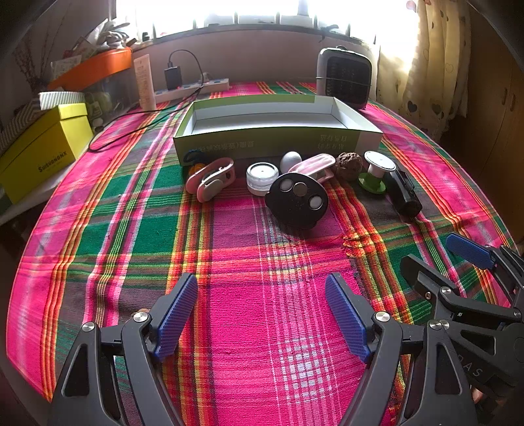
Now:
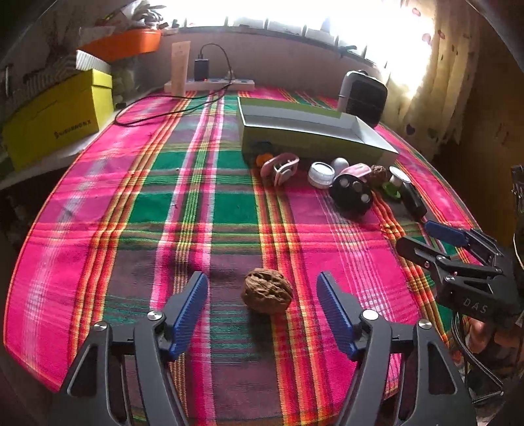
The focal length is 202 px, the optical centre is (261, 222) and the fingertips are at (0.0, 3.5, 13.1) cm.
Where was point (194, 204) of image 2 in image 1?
[122, 234]
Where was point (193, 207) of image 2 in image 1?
[120, 237]
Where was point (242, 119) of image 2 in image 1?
[187, 127]
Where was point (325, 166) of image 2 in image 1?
[267, 167]
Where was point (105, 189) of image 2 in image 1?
[67, 222]
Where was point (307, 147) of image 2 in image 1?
[251, 147]
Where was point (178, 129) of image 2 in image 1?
[135, 148]
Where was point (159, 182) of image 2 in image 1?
[103, 212]
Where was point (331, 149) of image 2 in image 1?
[287, 142]
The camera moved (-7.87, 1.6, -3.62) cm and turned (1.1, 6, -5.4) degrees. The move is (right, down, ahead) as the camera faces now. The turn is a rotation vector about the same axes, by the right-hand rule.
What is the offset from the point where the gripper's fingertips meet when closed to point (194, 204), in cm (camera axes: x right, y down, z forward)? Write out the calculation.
Match in image 1: (122, 234)
Lens distortion: too large to triangulate
Depth ≈ 16.9 cm
Right of the camera ≈ -5.9 cm
Down from the camera ≈ -1.5 cm
Offset = (right, down, depth) − fingertips = (-5.9, -1.5, 16.9) − (0.0, 3.5, 13.1) = (-5.9, -5.0, 3.8) cm
Would closing now pinch that exact spot? no
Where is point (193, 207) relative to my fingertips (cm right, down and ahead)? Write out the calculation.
Match in image 1: (120, 237)
Lens distortion: too large to triangulate
Depth ≈ 16.6 cm
Right of the camera ≈ -5.9 cm
Down from the camera ≈ -1.3 cm
Offset = (right, down, depth) − fingertips = (-5.9, -1.3, 16.6) − (0.0, 3.5, 13.1) = (-5.9, -4.8, 3.5) cm
Would closing now pinch that exact spot? no
